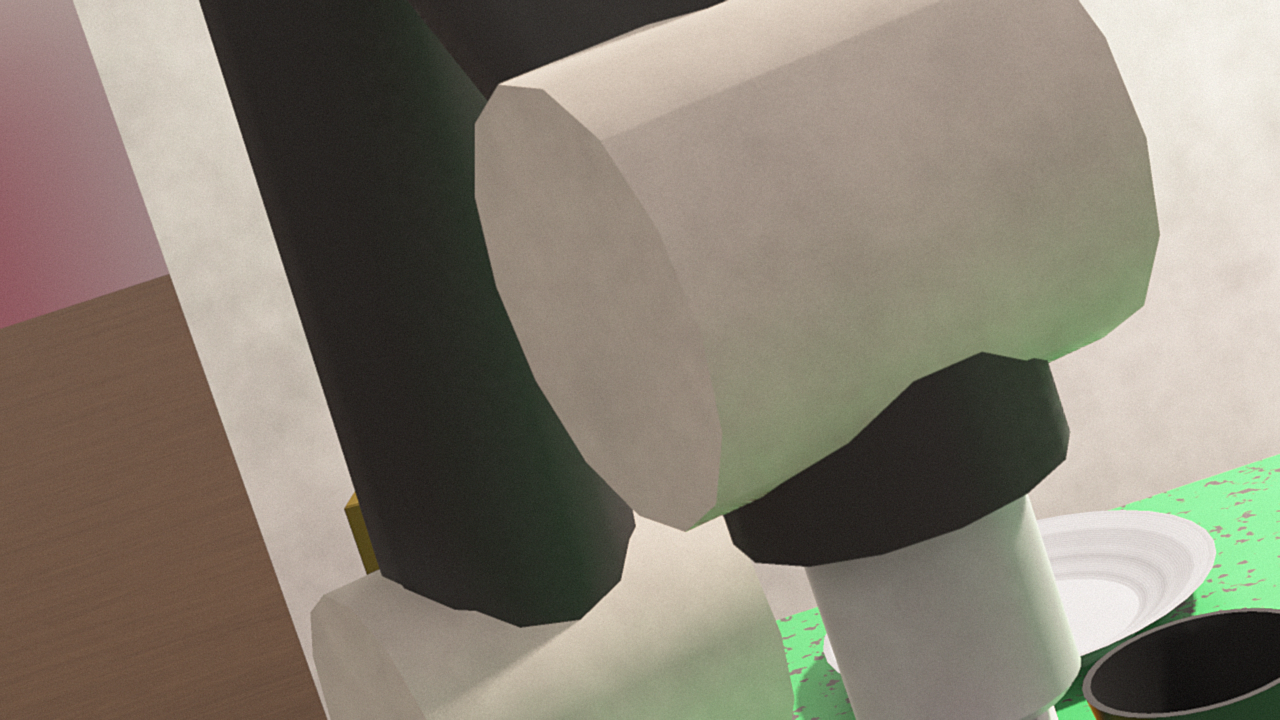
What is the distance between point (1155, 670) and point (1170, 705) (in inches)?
0.59

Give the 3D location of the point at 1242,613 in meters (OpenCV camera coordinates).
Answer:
(0.229, 0.096, 1.313)

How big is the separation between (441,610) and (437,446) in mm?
55

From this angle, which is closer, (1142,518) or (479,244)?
(479,244)

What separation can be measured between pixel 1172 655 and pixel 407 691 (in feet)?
1.264

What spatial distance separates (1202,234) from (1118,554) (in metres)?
0.432

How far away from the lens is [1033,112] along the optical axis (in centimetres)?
76.1

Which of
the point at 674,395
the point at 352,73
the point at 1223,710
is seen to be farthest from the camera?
the point at 1223,710

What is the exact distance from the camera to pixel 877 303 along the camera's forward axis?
74.8cm

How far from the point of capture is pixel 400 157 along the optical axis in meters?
1.015

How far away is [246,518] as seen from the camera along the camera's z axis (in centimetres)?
441.8

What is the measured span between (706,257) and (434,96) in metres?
0.299

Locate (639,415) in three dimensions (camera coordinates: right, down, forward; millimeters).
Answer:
(0, 12, 777)

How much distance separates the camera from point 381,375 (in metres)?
1.040

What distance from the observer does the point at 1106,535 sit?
160.9cm

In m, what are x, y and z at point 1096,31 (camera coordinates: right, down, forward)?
(0.102, -0.073, 0.770)

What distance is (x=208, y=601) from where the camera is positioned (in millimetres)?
4135

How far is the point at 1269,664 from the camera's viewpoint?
131.1cm

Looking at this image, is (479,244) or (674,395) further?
(479,244)

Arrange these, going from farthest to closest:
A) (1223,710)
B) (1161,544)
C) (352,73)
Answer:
(1161,544)
(1223,710)
(352,73)

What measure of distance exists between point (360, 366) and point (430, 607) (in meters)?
0.081

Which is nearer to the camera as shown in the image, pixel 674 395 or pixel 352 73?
pixel 674 395

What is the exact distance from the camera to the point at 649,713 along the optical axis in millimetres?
1074
